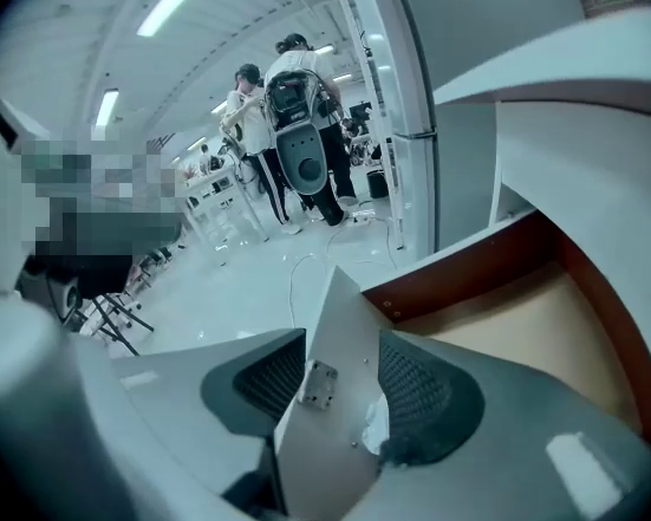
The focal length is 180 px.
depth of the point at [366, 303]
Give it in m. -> 0.26 m
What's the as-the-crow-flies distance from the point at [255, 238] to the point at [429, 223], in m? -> 1.82 m
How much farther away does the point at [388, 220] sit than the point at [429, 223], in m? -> 0.92 m
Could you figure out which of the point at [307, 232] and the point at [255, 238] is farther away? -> The point at [255, 238]
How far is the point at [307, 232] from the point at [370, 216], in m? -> 0.57 m
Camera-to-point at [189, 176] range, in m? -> 1.52 m
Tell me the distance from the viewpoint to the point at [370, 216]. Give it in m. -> 1.43 m
